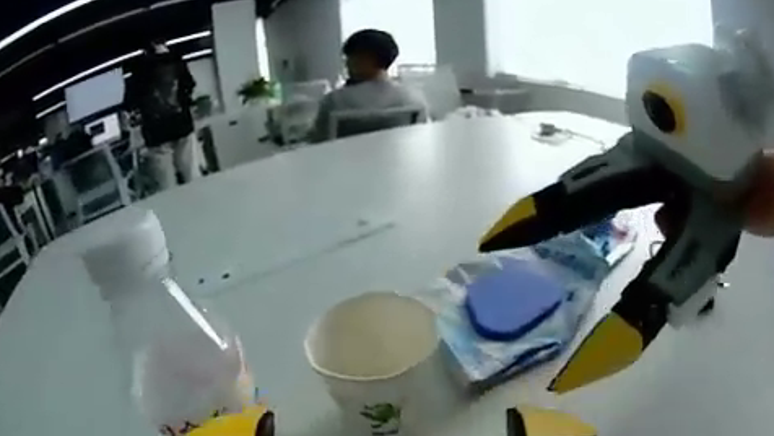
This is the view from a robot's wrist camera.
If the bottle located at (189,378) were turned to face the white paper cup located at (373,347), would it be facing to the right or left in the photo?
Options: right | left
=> right
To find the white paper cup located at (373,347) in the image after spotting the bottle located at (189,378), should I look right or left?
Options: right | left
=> right
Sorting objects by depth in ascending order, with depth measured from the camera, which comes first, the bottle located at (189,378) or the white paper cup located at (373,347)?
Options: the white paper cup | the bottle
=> the bottle
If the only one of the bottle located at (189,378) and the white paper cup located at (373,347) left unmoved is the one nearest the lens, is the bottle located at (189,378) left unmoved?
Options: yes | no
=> yes
